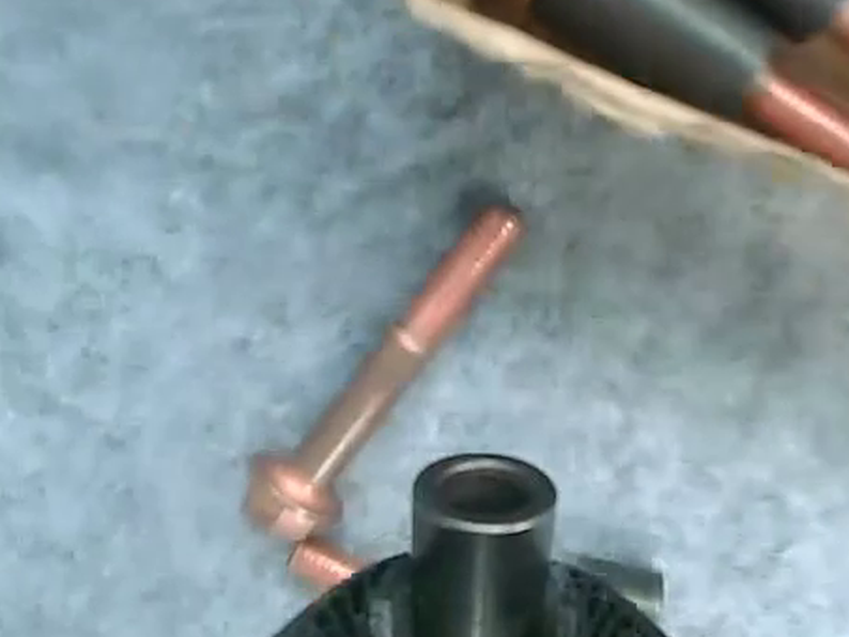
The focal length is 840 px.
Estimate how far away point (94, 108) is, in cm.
15.4
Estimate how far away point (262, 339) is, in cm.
16.5
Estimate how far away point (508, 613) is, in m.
0.108
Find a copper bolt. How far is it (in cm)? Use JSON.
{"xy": [290, 493], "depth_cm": 16.3}
